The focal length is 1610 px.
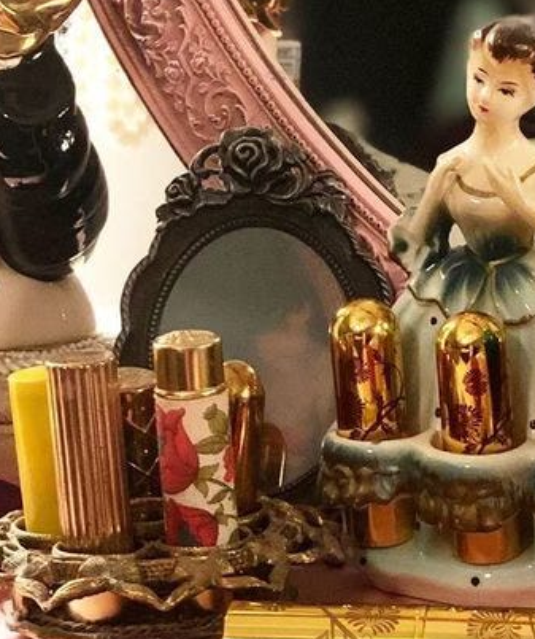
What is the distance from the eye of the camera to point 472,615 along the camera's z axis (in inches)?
23.6

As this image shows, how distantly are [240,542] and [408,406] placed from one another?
9 cm

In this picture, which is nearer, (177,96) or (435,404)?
(435,404)

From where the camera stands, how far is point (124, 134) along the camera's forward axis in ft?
3.15

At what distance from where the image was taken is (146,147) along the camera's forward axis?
95cm

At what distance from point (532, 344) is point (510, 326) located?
0.01 meters

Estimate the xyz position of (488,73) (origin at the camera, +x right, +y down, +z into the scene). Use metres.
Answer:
(0.09, -0.10, 0.64)

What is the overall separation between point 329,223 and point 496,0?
19cm

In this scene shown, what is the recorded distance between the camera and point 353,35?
2.86ft

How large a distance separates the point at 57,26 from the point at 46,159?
0.07m

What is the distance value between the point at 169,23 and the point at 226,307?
0.23 meters

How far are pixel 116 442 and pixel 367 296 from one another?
0.14m

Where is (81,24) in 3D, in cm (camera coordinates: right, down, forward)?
(-11, -17, 96)

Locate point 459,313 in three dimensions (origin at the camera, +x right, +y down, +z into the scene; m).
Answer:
(0.08, 0.00, 0.65)

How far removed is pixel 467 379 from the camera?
2.09ft

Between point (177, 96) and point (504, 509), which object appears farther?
point (177, 96)

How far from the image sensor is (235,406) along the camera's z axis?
678mm

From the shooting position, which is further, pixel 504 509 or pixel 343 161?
pixel 343 161

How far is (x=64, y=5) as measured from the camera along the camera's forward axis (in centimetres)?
80

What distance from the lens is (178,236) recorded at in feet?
2.41

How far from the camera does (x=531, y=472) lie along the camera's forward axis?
0.66 meters
